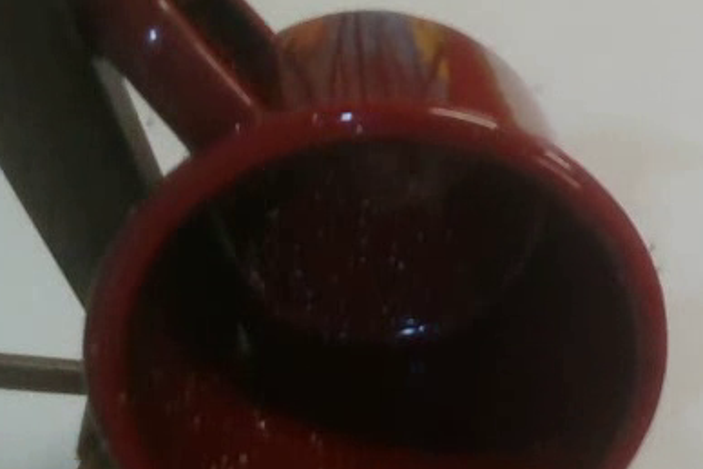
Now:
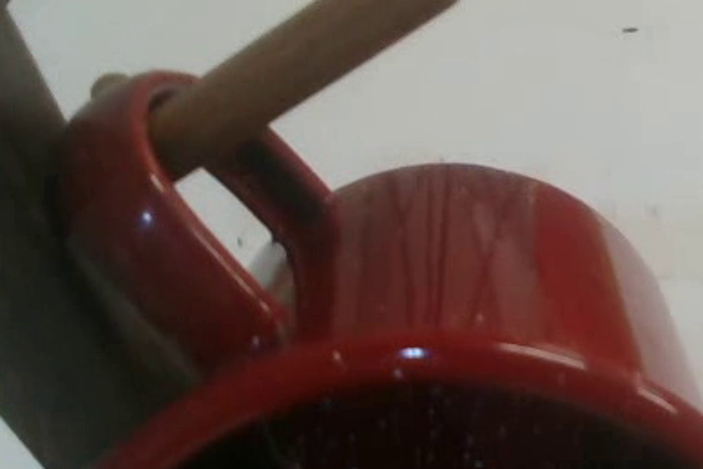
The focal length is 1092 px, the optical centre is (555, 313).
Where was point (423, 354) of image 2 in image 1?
[375, 116]
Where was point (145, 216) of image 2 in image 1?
[152, 35]
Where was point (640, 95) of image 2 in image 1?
out of view
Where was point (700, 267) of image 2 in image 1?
[582, 140]
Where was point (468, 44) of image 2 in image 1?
out of view
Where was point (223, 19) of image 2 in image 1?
out of view
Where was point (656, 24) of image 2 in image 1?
out of view
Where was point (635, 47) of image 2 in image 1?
out of view
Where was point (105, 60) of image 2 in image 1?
out of view
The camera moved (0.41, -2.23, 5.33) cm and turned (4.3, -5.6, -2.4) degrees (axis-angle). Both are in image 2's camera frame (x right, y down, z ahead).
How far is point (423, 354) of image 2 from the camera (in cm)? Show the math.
In image 1: (375, 116)
Lens distortion: small
With the camera's turn undone = (375, 116) rotated by (-4.3, 5.6, 2.4) degrees = (491, 196)
Disparity in y = 196 - 354 = -158 px
Pixels from centre = 196 - 313 = -117 px
Depth = (focal length * move down - pixels from centre * move ahead) / disparity = (1092 * (-2.23) - (-117) * 5.33) / (-158) = (-2435.16 - (-623.61)) / (-158) = -1811.55 / (-158) = 11.5 cm
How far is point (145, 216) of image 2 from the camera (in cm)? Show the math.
In image 1: (152, 35)
Lens distortion: small
With the camera's turn undone = (152, 35) rotated by (-4.3, 5.6, 2.4) degrees = (284, 114)
Disparity in x = 284 - 145 = 139 px
Pixels from centre = 284 - 555 = -271 px
Depth = (focal length * move right - pixels from centre * move ahead) / disparity = (1092 * 0.41 - (-271) * 5.33) / 139 = (447.72 - (-1444.43)) / 139 = 1892.15 / 139 = 13.6 cm
